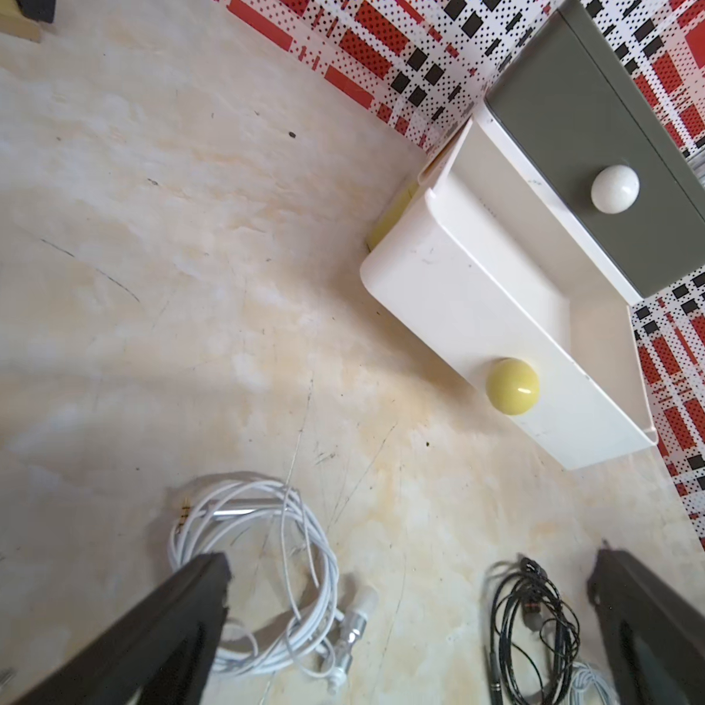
what is distance of the white tier seen at (450, 292) to the camera
In inches, please. Just the number. -> 8.0
what's the side-to-side gap from the fingers to the white tier seen at (450, 292)
In inches, please. -> right by 0.8
In the image seen by the wrist camera, must the arm shift upward or downward to aim at the white tier seen at (450, 292)? -> up
